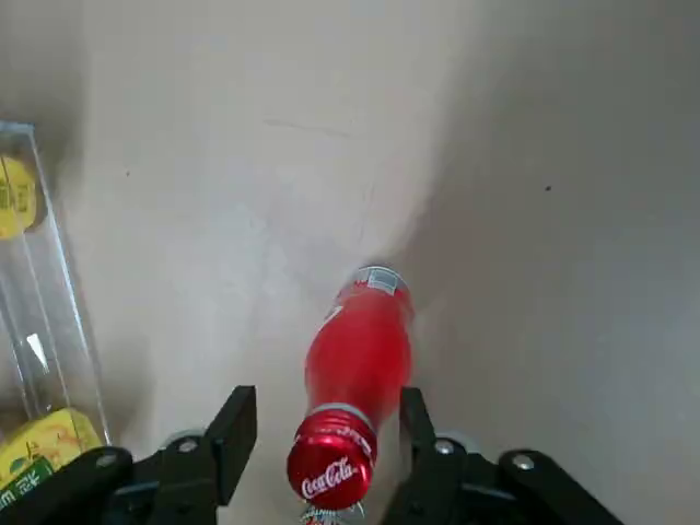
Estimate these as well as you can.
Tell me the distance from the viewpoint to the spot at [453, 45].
266 mm
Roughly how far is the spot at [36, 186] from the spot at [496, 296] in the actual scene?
357 mm
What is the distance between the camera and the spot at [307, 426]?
141 mm
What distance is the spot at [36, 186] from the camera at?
326 mm
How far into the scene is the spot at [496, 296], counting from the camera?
298 mm
